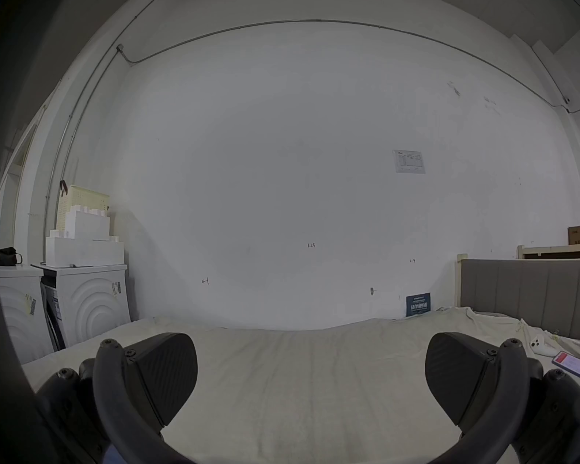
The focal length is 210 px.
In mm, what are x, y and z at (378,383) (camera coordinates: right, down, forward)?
(254, 461, 474)

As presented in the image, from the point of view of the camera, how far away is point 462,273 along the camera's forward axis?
0.94 meters

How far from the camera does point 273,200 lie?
3.889 ft

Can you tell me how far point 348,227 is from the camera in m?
1.14

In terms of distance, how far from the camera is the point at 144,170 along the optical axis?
1288 mm

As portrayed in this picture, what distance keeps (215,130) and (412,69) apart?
1.71 metres

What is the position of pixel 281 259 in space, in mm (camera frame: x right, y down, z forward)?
(-50, 156, 1151)

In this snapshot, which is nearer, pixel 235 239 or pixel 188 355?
pixel 188 355

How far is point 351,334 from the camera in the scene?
0.89 metres

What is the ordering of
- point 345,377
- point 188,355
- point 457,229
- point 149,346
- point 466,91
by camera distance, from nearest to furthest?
point 149,346 < point 188,355 < point 345,377 < point 457,229 < point 466,91

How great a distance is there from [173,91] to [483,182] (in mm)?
2624

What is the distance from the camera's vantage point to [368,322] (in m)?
1.03

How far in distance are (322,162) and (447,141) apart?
997 mm

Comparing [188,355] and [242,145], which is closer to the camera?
[188,355]

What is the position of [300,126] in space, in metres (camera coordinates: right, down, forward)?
(0.054, -0.675, 1.215)

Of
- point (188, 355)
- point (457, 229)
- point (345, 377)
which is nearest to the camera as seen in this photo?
point (188, 355)

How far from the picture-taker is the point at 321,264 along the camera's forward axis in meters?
1.13

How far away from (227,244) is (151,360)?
46.14 inches

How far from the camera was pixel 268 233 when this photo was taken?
3.841 ft

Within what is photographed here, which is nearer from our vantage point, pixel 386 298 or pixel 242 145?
pixel 386 298

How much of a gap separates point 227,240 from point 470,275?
143.9 centimetres

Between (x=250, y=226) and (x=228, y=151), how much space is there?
0.51 m

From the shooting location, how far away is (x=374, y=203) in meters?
1.14
